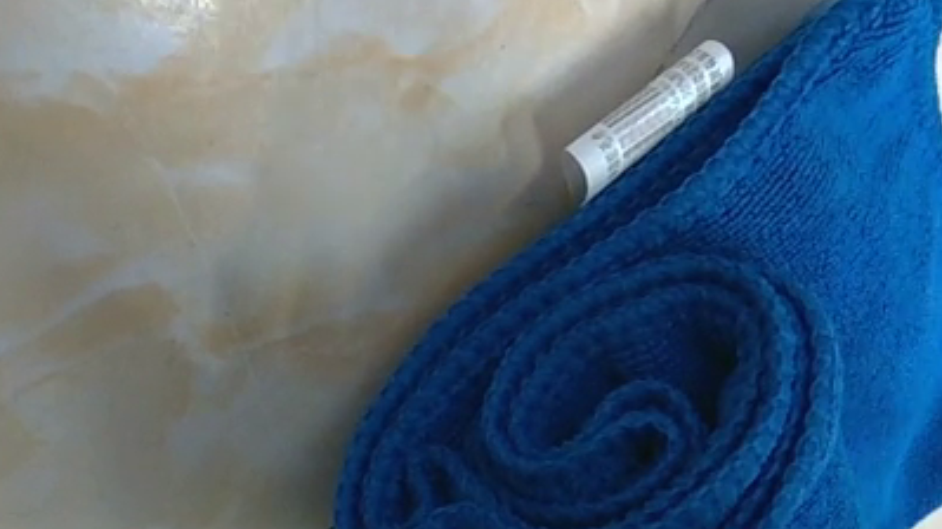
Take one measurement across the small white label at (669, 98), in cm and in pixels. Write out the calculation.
True size ≈ 2.9 cm
Edge pixels: (570, 179), (728, 52)
Size in the image = sqrt((728 - 570)^2 + (179 - 52)^2) = 203 px
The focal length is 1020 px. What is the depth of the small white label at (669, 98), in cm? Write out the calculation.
Distance = focal length * true size / size in the image = 1020 * 2.9 / 203 = 14.6 cm
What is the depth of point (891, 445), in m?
0.204
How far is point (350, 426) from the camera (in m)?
0.139
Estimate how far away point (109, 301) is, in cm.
10.6
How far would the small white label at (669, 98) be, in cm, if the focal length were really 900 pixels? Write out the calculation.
Distance = focal length * true size / size in the image = 900 * 2.9 / 203 = 12.9 cm
